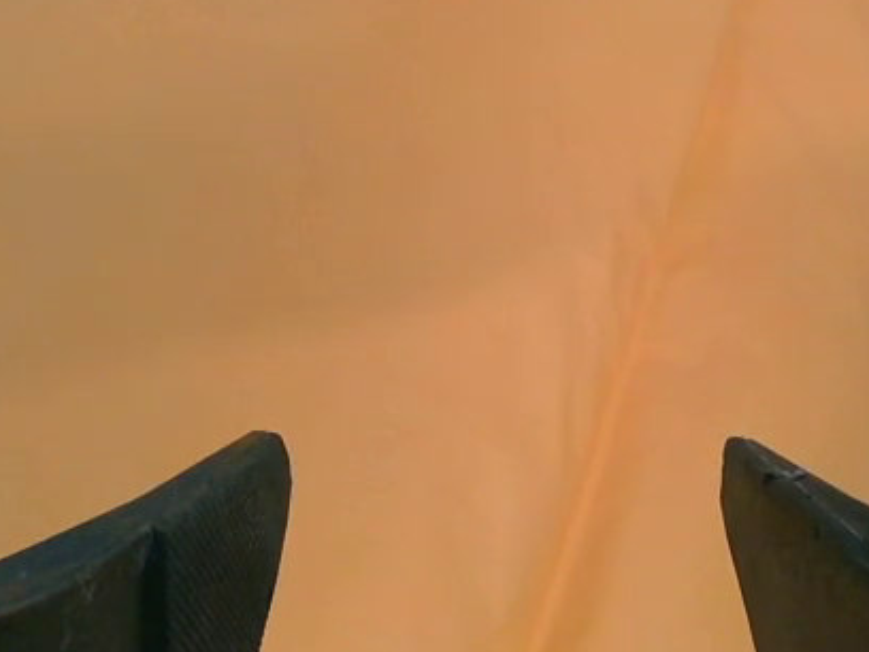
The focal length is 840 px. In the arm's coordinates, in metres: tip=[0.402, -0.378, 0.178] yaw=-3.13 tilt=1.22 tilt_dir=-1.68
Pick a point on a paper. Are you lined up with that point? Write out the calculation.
Paper: pixel (525, 156)
Going straight down, the gripper lands at: (367, 536)
Gap right in the picture ≈ 0.053 m
Gap up in the picture ≈ 0.151 m
Picture right, in the arm's axes = (cos(yaw), sin(yaw)) = (cos(-3.13), sin(-3.13)) = (-1.000, -0.012)
Picture up, in the arm's axes = (-sin(yaw), cos(yaw)) = (0.012, -1.000)
Move = gap right · picture right + gap up · picture up = 0.053 · (-1.000, -0.012) + 0.151 · (0.012, -1.000) = (-0.051, -0.152) m
Goal = tip + move = (0.402, -0.378) + (-0.051, -0.152) = (0.351, -0.530) m
Distance to move = √((-0.051)² + (-0.152)²) = 0.160 m
Lined up (within 0.02 m)? 0.160 ≥ 0.02, so no
